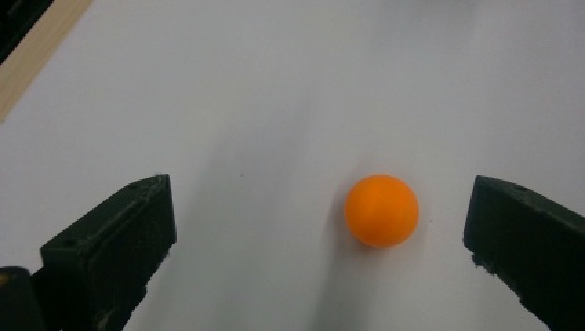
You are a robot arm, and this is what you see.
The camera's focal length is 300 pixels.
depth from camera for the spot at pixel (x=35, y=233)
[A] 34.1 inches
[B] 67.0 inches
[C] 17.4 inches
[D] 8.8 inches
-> [D] 8.8 inches
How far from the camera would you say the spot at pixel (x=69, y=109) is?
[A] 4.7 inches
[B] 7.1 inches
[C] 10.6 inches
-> [C] 10.6 inches
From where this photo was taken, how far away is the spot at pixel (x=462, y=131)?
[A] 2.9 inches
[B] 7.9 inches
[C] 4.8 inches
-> [B] 7.9 inches
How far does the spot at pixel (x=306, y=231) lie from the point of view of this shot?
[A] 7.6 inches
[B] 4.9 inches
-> [A] 7.6 inches
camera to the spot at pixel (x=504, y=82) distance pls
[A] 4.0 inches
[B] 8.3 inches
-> [B] 8.3 inches
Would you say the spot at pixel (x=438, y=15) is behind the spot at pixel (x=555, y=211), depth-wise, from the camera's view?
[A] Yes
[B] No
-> [A] Yes
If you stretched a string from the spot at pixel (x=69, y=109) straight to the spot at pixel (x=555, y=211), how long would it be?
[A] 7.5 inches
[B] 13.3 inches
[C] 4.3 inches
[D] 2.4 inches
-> [B] 13.3 inches
